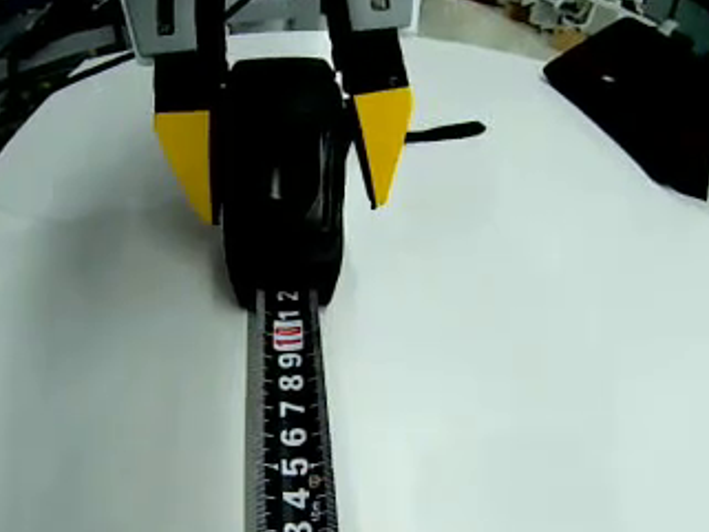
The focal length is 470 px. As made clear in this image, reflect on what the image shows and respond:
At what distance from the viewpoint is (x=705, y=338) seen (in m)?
0.204

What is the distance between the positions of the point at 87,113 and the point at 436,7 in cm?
432.3

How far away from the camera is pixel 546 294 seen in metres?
0.206

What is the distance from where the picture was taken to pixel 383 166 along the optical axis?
0.180 meters

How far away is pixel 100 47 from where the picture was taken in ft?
3.123

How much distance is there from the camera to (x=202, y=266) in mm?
204

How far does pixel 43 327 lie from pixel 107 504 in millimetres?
91

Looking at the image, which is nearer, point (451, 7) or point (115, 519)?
point (115, 519)

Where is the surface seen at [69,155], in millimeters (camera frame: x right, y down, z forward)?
(-198, -90, 287)

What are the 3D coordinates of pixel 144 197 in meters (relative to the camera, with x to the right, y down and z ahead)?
(-0.115, -0.043, 0.243)

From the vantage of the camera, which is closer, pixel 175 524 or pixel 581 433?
pixel 175 524

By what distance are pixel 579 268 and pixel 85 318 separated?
0.775 ft

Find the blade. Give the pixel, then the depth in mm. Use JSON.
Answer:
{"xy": [297, 455], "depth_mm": 132}

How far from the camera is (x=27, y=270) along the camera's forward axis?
0.646 feet

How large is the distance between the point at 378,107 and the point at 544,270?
0.113 m

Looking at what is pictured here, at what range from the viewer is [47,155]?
0.290 meters

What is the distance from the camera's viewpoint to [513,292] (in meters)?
0.204
